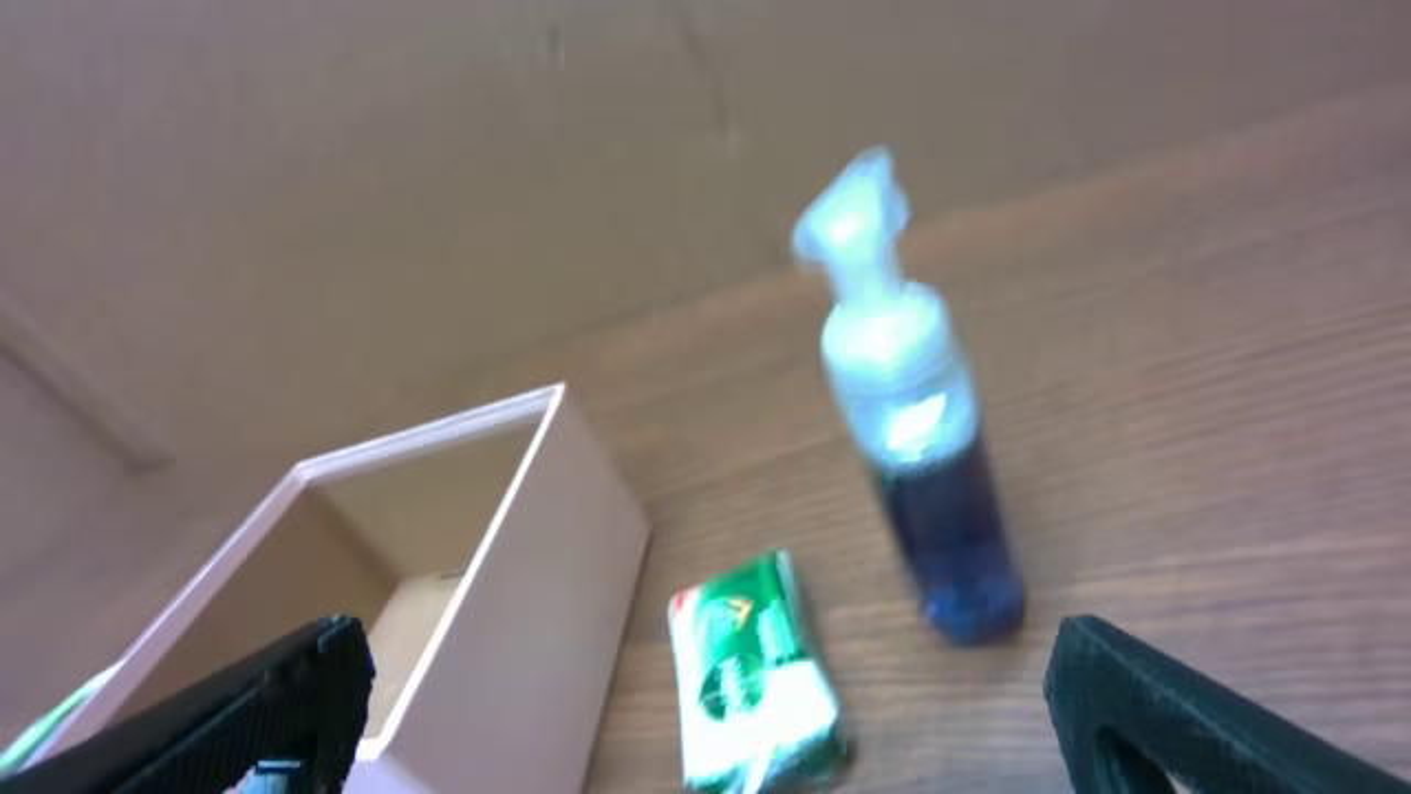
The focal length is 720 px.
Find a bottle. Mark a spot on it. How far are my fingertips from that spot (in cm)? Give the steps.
Where the fingertips would meet: pixel (697, 656), depth ≈ 9.5 cm
Bottle: pixel (894, 356), depth ≈ 21.3 cm
Ahead = object depth − fingertip depth = 21.3 − 9.5 = 11.8 cm
Right of the fingertips ≈ 5.8 cm
Down from the fingertips ≈ -4.6 cm
Total distance = √(ahead² + right² + down²) = √(11.8² + 5.8² + (-4.6)²) = 13.9 cm
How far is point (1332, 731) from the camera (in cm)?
20.3
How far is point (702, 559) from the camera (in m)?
0.36
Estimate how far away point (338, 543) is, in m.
0.42
